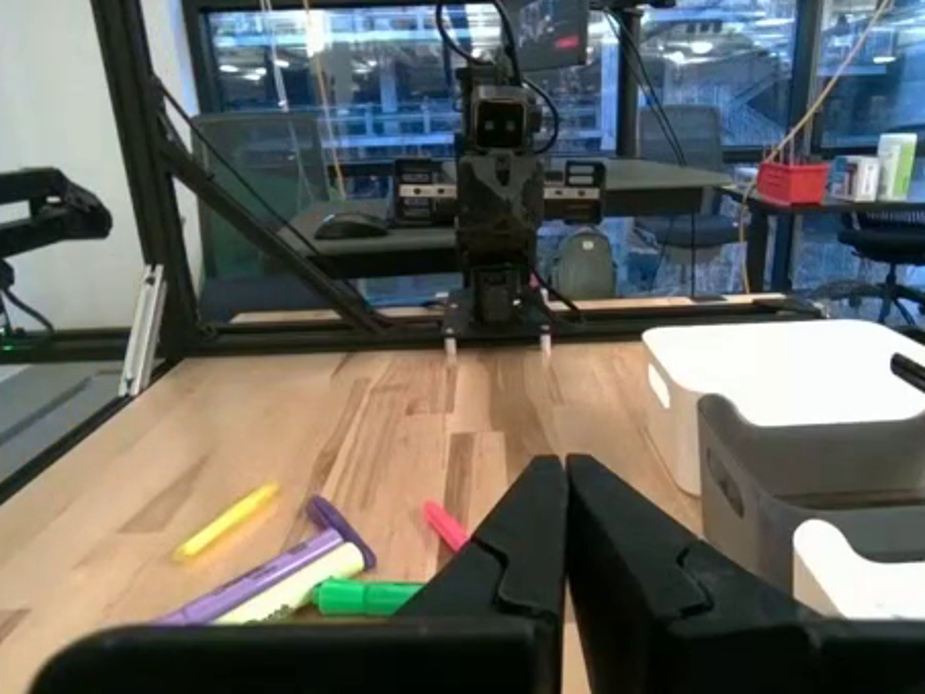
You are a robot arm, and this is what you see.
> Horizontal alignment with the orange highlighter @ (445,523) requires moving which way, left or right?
Left
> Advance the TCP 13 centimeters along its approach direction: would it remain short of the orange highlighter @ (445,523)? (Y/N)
Y
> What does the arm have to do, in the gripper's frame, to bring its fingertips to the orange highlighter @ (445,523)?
4.9 centimeters left, 18.8 centimeters down, 26.8 centimeters forward
